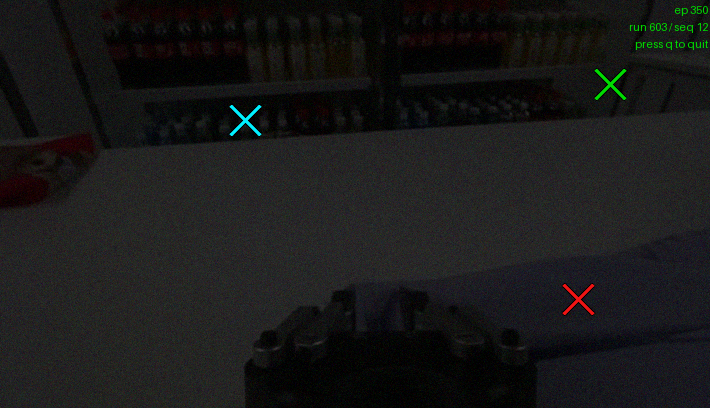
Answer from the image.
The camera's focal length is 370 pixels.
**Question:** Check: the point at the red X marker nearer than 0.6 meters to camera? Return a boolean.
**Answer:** True

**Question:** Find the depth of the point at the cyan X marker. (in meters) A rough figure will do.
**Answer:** Roughly 1.4 meters.

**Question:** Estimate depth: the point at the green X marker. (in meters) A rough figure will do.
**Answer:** Roughly 1.5 meters.

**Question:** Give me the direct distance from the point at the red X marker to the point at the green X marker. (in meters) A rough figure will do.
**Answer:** Roughly 1.6 meters.

